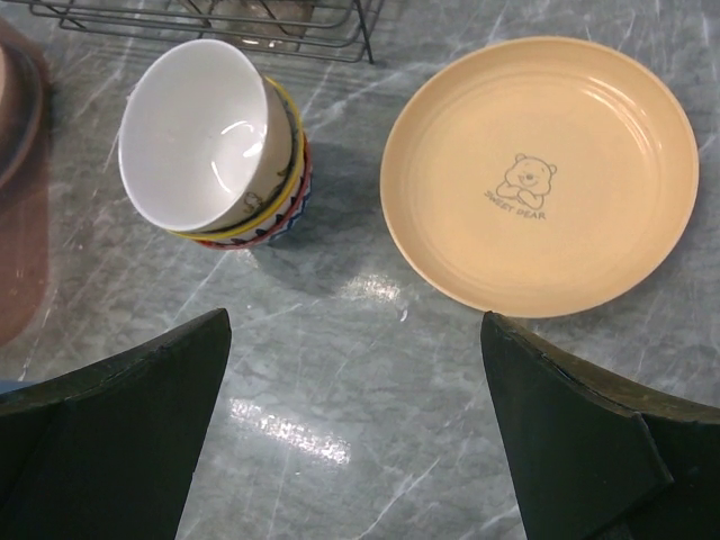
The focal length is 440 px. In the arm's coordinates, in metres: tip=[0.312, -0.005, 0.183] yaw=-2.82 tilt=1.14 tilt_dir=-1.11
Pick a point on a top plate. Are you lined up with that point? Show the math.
Top plate: pixel (538, 177)
Going straight down, the gripper lands at: (435, 350)
Offset right in the image ≈ 0.078 m
Offset up in the image ≈ 0.120 m
Image right, in the arm's axes = (cos(yaw), sin(yaw)) = (cos(-2.82), sin(-2.82)) = (-0.949, -0.316)
Image up, in the arm's axes = (-sin(yaw), cos(yaw)) = (0.316, -0.949)
Move = offset right × image right + offset up × image up = 0.078 × (-0.949, -0.316) + 0.120 × (0.316, -0.949) = (-0.036, -0.139) m
New position = tip + move = (0.312, -0.005) + (-0.036, -0.139) = (0.276, -0.144) m
Distance to move = √((-0.036)² + (-0.139)²) = 0.144 m
Lined up (within 0.02 m)? 0.144 ≥ 0.02, so no
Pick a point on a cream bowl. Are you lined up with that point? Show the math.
Cream bowl: pixel (206, 137)
Going straight down, the gripper lands at: (435, 350)
Offset right in the image ≈ -0.145 m
Offset up in the image ≈ 0.145 m
Image right, in the arm's axes = (cos(yaw), sin(yaw)) = (cos(-2.82), sin(-2.82)) = (-0.949, -0.316)
Image up, in the arm's axes = (-sin(yaw), cos(yaw)) = (0.316, -0.949)
Move = offset right × image right + offset up × image up = -0.145 × (-0.949, -0.316) + 0.145 × (0.316, -0.949) = (0.183, -0.092) m
New position = tip + move = (0.312, -0.005) + (0.183, -0.092) = (0.495, -0.097) m
Distance to move = √(0.183² + (-0.092)²) = 0.205 m
Lined up (within 0.02 m)? 0.205 ≥ 0.02, so no
